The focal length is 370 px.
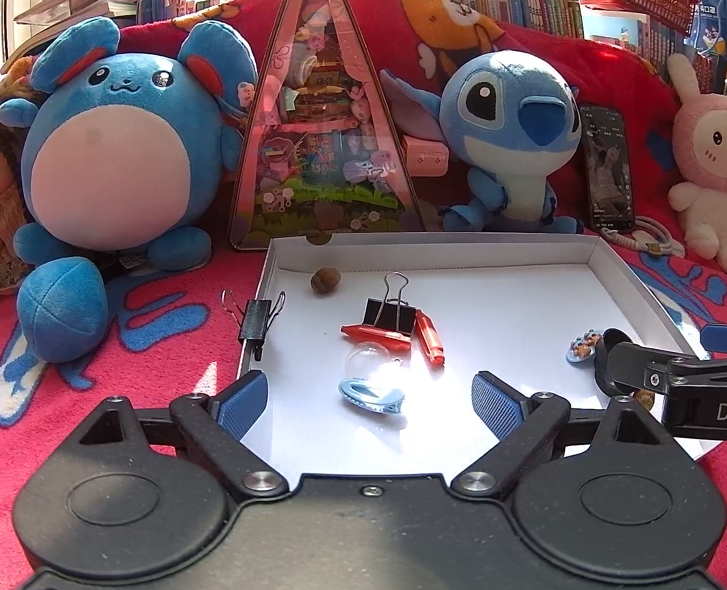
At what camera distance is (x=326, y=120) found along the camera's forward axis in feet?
0.90

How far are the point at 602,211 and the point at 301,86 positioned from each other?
37.0cm

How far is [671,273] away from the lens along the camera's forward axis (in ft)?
1.01

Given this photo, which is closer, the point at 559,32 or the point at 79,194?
the point at 79,194

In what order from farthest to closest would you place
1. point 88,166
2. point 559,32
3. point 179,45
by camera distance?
point 559,32
point 179,45
point 88,166

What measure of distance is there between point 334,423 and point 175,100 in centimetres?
26.3

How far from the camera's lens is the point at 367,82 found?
25.1cm

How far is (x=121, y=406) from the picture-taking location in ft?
0.27

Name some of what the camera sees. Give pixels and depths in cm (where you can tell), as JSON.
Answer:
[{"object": "pink triangular toy box", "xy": [320, 139], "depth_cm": 28.4}, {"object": "clear dome", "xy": [369, 362]}, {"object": "small blue figurine", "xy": [581, 347], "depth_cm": 22.1}, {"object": "light blue hair clip", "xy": [371, 394], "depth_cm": 19.7}, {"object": "brown nut", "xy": [325, 281], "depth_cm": 26.8}, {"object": "black binder clip", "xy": [391, 311], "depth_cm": 24.0}]

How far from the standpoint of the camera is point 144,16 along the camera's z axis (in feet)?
0.83

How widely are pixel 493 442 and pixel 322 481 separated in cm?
15.1

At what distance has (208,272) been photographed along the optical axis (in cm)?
29.7

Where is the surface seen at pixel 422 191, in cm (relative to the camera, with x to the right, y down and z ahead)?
(5.6, -9.8, 33.5)

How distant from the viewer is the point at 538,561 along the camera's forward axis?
0.126 ft

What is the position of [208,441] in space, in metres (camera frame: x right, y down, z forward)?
(-0.035, 0.033, 0.073)

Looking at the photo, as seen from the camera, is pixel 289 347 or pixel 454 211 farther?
pixel 454 211

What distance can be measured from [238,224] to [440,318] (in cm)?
19.5

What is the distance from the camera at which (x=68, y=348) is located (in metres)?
0.19
